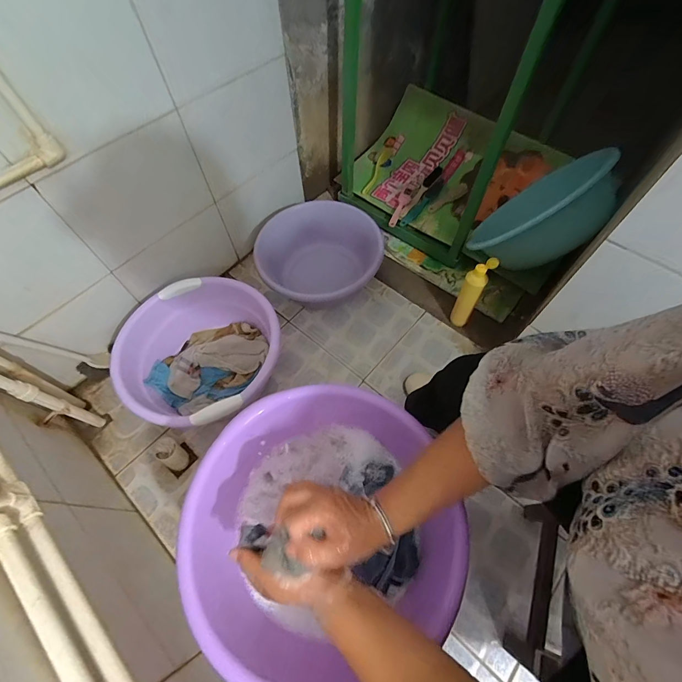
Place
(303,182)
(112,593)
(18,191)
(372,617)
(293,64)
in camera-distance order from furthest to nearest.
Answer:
(303,182)
(293,64)
(18,191)
(112,593)
(372,617)

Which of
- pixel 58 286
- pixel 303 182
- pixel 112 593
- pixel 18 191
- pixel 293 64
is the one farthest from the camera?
pixel 303 182

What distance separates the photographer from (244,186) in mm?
1060

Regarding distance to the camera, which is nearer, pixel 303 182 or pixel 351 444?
pixel 351 444

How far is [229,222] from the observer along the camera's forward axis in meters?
1.034

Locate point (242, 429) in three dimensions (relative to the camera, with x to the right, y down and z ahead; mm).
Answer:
(-145, 130, 510)

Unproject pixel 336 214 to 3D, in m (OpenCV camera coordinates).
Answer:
(-0.014, -0.383, 1.051)

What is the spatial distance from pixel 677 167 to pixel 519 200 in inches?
24.61

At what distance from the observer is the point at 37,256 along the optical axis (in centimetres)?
72.5

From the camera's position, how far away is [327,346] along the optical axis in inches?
38.99

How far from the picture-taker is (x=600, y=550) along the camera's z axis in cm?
26.5

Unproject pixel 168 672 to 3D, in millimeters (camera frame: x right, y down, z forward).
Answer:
(-243, 467, 488)

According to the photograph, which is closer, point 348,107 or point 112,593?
point 112,593

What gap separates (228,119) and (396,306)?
70.0 cm

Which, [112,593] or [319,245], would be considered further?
[319,245]

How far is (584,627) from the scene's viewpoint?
271 mm

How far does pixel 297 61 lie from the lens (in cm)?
92.4

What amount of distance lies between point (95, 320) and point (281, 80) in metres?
0.809

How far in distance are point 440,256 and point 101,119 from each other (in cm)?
90.7

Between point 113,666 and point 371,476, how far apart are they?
37.6cm

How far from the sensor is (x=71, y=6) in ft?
1.907

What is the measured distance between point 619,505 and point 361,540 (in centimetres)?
23.1

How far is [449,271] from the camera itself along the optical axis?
107.3cm
